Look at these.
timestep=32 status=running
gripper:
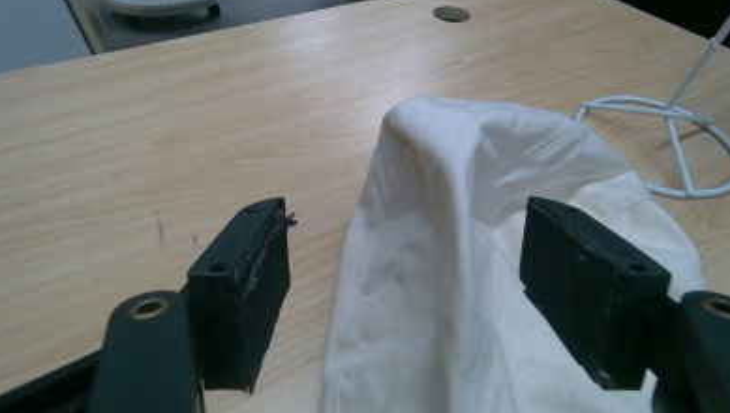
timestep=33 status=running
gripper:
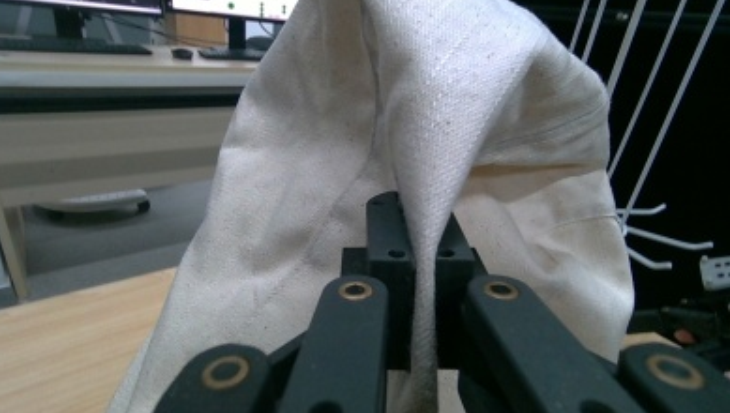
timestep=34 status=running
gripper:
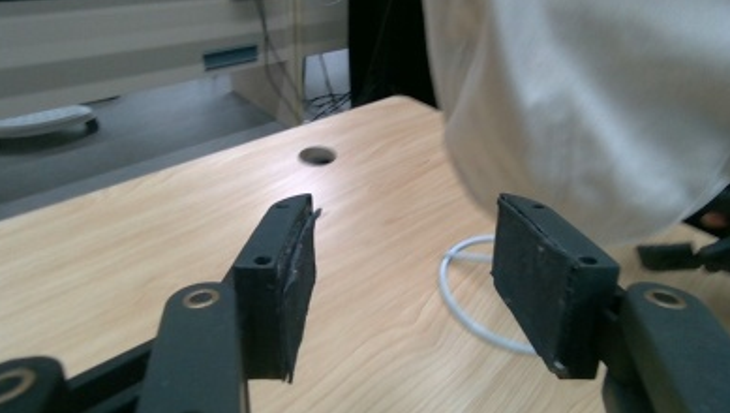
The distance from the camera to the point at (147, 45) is 1277 millimeters.
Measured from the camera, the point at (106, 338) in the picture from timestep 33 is 433 millimeters away.
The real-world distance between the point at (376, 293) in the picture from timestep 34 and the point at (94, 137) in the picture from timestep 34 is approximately 1741 millimeters.
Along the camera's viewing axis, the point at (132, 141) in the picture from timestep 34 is 1656 millimeters out.
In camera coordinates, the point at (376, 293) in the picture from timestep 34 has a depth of 365 millimeters.
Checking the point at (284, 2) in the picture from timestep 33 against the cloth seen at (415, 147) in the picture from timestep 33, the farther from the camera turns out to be the point at (284, 2) in the picture from timestep 33.
